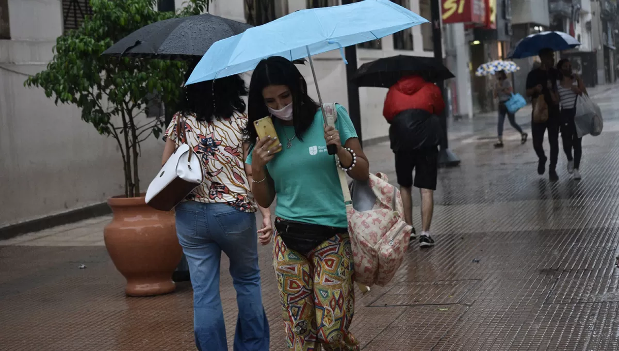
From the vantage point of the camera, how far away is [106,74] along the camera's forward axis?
14672 mm

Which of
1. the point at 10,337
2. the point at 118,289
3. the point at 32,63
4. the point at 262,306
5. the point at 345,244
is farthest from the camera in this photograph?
the point at 32,63

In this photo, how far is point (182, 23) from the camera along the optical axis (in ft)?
38.9

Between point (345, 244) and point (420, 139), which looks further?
point (420, 139)

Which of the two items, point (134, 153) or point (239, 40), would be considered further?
point (134, 153)

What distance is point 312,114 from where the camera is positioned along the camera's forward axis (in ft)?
26.1

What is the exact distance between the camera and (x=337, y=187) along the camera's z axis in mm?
8008

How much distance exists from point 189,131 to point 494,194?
15420mm

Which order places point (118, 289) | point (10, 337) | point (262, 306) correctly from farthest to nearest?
1. point (118, 289)
2. point (10, 337)
3. point (262, 306)

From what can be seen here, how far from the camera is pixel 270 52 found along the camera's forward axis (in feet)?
25.0

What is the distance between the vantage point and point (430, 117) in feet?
54.2

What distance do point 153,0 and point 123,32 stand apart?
83cm

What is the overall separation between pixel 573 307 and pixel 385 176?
4041 mm

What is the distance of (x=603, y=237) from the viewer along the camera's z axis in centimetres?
1670

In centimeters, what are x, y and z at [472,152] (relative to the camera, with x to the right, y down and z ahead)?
(359, -50, 3853)

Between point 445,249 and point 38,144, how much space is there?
8.05 metres

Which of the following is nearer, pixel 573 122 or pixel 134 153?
pixel 134 153

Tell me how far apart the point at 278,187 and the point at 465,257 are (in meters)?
7.87

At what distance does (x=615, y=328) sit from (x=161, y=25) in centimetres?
395

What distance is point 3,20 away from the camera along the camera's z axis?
22266 mm

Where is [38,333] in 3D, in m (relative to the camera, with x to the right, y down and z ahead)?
(-1.94, 1.13, 12.54)

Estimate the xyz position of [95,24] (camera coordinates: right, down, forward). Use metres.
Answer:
(-1.75, -1.23, 14.30)

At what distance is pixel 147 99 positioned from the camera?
14734 mm
